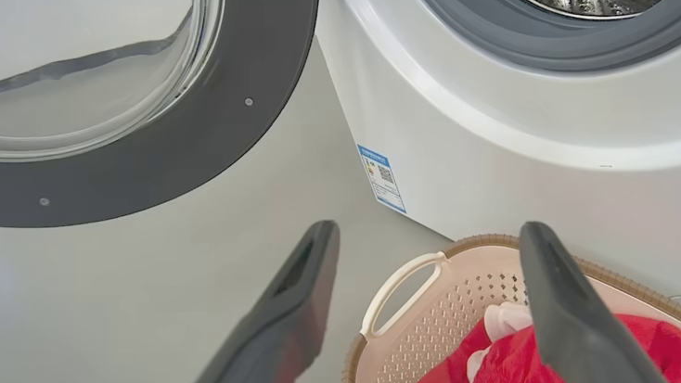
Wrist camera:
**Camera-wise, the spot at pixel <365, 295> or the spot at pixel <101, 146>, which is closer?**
the spot at pixel <101, 146>

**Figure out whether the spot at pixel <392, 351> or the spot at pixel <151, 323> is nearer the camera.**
the spot at pixel <392, 351>

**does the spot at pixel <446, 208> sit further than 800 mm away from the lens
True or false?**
false

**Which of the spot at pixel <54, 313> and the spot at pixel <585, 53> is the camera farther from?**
the spot at pixel <54, 313>

